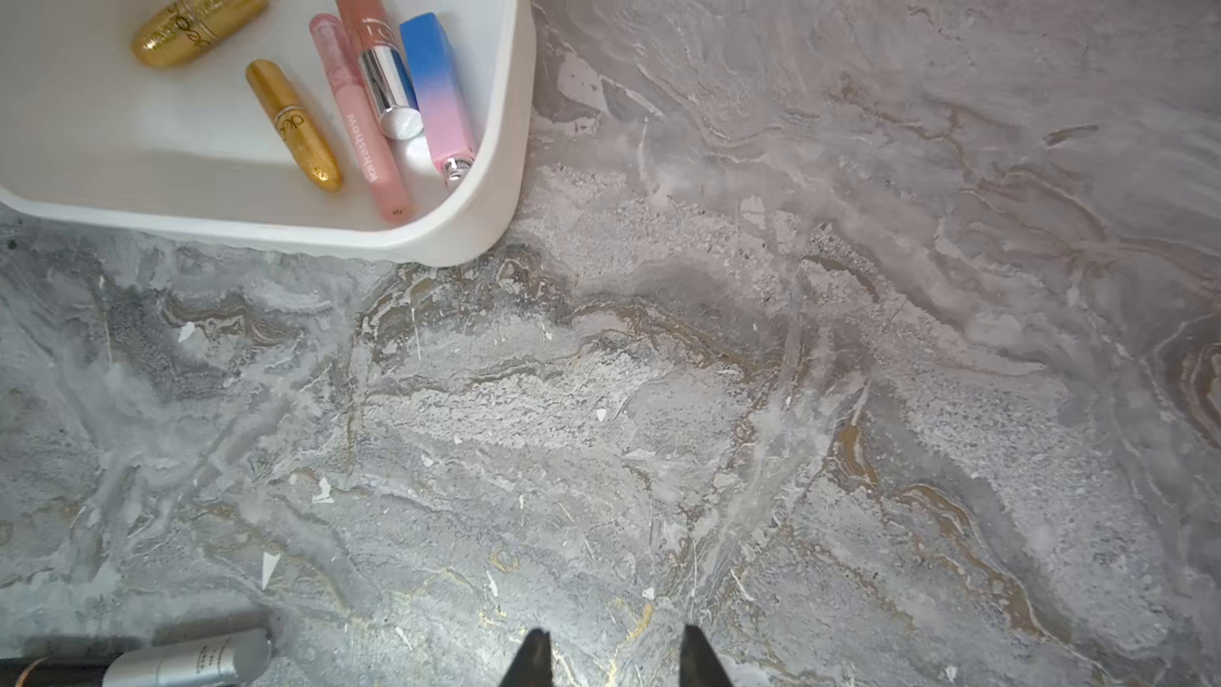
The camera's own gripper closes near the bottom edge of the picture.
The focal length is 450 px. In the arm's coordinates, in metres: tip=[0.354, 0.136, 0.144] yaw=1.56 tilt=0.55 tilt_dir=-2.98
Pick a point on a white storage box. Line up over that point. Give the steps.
White storage box: at (136, 146)
Spot straight below the gripper: (647, 527)
Offset right in the picture ≈ -0.299 m
Offset up in the picture ≈ 0.196 m
Picture right, in the arm's axes = (cos(yaw), sin(yaw)) = (cos(1.56), sin(1.56)) = (0.011, 1.000)
Picture up, in the arm's axes = (-sin(yaw), cos(yaw)) = (-1.000, 0.011)
Move = offset right × picture right + offset up × picture up = -0.299 × (0.011, 1.000) + 0.196 × (-1.000, 0.011) = (-0.199, -0.297) m
Target = tip + move = (0.354, 0.136) + (-0.199, -0.297) = (0.155, -0.161) m
Distance to move = √((-0.199)² + (-0.297)²) = 0.358 m
Lined up to begin with (within 0.02 m)? 0.358 ≥ 0.02, so no
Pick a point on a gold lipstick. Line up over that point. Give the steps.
Gold lipstick: at (279, 99)
Spot straight below the gripper: (647, 527)
Offset right in the picture ≈ -0.189 m
Offset up in the picture ≈ 0.201 m
Picture right, in the arm's axes = (cos(yaw), sin(yaw)) = (cos(1.56), sin(1.56)) = (0.011, 1.000)
Picture up, in the arm's axes = (-sin(yaw), cos(yaw)) = (-1.000, 0.011)
Move = offset right × picture right + offset up × picture up = -0.189 × (0.011, 1.000) + 0.201 × (-1.000, 0.011) = (-0.203, -0.187) m
Target = tip + move = (0.354, 0.136) + (-0.203, -0.187) = (0.151, -0.051) m
Distance to move = √((-0.203)² + (-0.187)²) = 0.276 m
Lined up to begin with (within 0.02 m)? 0.276 ≥ 0.02, so no
